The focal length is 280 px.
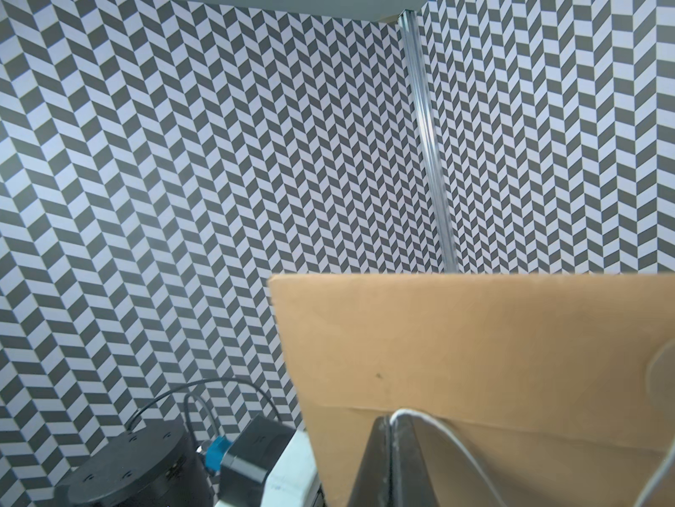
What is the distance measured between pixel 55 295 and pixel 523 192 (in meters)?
0.870

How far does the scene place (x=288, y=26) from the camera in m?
0.627

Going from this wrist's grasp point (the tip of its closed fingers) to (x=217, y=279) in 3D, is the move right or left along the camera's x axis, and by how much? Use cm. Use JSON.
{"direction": "left", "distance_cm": 24.2}

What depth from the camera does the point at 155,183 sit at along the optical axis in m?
0.526

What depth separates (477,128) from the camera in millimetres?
661

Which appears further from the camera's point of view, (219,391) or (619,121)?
(219,391)

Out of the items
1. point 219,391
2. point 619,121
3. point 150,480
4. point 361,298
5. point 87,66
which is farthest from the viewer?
point 219,391

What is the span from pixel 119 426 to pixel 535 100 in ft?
3.098

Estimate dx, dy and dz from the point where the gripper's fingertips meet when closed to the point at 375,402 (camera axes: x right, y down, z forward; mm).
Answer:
(-1, -5, 5)

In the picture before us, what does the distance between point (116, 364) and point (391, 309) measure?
0.595 meters

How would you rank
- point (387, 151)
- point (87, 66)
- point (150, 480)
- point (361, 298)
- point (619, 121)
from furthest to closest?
point (387, 151) > point (87, 66) > point (619, 121) > point (150, 480) > point (361, 298)

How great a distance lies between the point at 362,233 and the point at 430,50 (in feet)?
1.571

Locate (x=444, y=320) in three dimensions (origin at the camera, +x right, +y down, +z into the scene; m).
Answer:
(0.032, 0.019, 0.080)

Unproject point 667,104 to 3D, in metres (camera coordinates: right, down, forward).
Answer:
(0.486, -0.205, 0.373)

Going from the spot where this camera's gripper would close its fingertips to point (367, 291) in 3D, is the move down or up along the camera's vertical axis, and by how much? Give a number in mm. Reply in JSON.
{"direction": "up", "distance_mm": 42}

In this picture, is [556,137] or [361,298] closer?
[361,298]

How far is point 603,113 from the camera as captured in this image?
0.440 metres

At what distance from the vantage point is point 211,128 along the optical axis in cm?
56.4

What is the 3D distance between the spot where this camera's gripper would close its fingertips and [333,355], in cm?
2.6

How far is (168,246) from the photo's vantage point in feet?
1.761

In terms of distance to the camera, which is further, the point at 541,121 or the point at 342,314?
the point at 541,121

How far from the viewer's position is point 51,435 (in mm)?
480

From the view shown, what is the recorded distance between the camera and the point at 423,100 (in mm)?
777

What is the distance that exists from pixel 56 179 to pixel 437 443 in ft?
2.009

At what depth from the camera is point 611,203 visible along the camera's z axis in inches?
18.06

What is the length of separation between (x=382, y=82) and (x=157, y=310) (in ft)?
2.290

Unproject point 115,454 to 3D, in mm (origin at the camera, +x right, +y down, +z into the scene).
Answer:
(-143, 122, 198)
